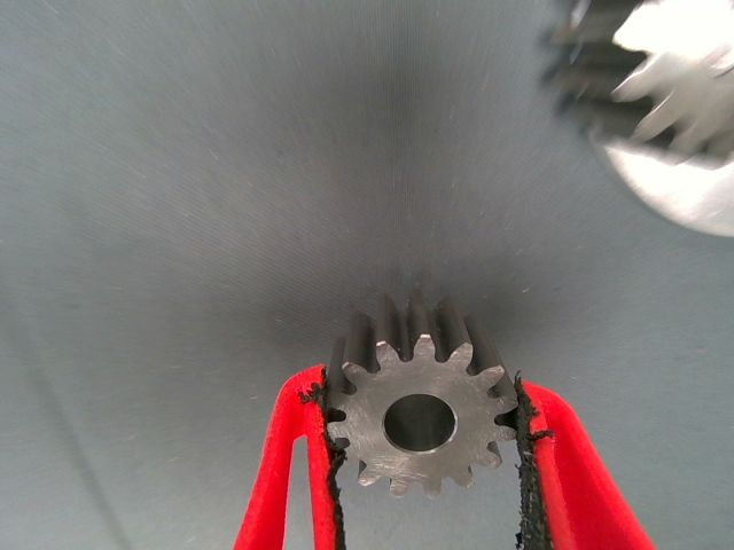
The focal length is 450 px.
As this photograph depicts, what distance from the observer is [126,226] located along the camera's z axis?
0.126 m

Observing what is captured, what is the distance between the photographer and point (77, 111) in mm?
112

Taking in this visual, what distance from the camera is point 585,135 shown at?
12.7 centimetres

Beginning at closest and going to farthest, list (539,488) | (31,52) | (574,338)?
(539,488) < (31,52) < (574,338)

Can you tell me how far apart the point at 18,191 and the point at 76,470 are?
0.107 m

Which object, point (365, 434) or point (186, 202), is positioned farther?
point (186, 202)

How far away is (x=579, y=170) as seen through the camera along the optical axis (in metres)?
0.132

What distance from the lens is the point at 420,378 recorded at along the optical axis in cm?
8.5

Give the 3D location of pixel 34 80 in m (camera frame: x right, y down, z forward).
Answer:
(-0.083, -0.049, 0.108)

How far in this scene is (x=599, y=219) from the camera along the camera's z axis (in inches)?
5.50

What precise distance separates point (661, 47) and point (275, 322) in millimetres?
120

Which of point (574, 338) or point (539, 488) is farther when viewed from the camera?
point (574, 338)

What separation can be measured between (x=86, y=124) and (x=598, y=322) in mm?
169

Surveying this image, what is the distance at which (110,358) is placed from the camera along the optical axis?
0.145m

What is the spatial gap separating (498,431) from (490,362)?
0.015 m

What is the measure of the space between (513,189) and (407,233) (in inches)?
1.33

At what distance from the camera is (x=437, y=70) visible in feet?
0.381

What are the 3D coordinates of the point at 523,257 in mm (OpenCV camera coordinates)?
(48, -8, 143)

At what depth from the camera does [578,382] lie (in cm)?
17.0

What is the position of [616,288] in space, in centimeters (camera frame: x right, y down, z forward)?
(8.3, 0.2, 15.2)

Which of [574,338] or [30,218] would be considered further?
[574,338]

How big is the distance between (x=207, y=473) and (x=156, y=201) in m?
0.110

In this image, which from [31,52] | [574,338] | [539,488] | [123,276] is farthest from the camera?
[574,338]
